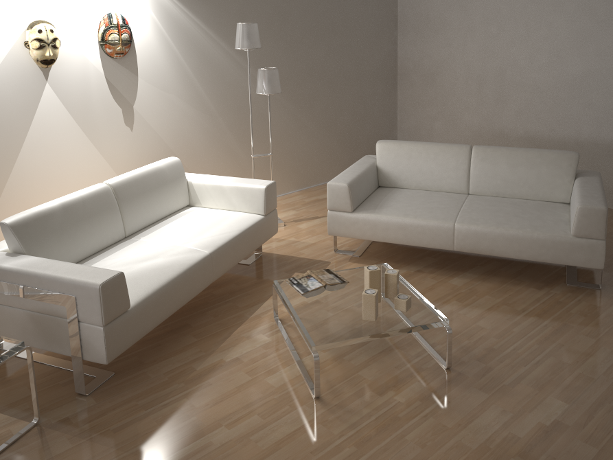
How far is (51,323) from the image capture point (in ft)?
9.58

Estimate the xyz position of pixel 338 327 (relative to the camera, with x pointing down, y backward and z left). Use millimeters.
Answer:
(457, -2979, -152)

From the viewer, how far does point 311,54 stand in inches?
223

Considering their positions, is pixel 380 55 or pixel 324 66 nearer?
pixel 324 66

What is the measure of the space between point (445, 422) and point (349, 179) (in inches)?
75.0

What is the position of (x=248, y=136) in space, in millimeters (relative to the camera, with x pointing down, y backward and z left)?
(-845, -5405, 531)

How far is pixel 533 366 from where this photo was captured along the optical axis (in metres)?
3.07

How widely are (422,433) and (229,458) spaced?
794 mm

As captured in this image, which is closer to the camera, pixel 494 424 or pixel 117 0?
pixel 494 424

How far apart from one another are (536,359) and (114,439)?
2.01 meters

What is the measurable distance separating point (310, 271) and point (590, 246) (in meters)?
1.68

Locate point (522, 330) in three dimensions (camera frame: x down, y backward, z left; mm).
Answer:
(540, -3395, -1182)

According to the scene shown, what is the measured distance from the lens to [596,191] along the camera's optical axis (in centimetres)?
379

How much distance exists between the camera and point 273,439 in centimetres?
266

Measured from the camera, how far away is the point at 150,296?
3.08 m

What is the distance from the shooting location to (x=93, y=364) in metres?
3.22

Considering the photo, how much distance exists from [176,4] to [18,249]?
7.96ft

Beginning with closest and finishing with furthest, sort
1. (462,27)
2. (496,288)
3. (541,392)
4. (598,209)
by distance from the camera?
1. (541,392)
2. (598,209)
3. (496,288)
4. (462,27)

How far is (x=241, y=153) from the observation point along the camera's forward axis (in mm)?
5402

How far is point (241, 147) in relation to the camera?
17.7ft

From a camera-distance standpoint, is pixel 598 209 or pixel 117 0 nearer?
pixel 598 209

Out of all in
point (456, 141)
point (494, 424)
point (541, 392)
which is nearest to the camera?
point (494, 424)

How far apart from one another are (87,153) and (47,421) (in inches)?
86.9
